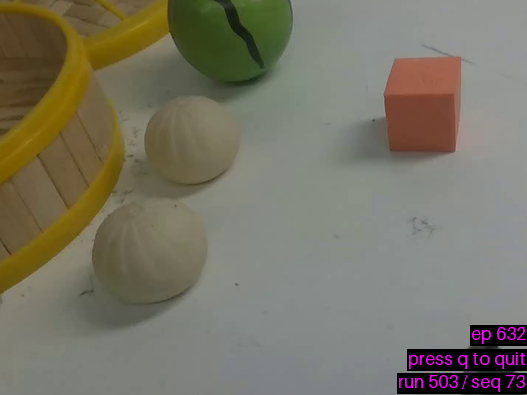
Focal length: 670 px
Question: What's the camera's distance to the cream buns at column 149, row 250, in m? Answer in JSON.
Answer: {"answer_m": 0.29}

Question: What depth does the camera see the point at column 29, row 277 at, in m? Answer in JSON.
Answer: {"answer_m": 0.34}

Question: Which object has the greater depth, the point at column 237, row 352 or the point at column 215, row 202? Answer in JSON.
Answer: {"answer": "point at column 215, row 202"}

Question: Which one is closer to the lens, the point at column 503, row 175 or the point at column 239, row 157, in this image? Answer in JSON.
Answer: {"answer": "point at column 503, row 175"}

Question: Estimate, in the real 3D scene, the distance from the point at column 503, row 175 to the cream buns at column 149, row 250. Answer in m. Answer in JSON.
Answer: {"answer_m": 0.17}

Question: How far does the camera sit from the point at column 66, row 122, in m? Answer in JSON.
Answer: {"answer_m": 0.34}

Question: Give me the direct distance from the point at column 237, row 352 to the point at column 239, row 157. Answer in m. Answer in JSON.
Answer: {"answer_m": 0.13}

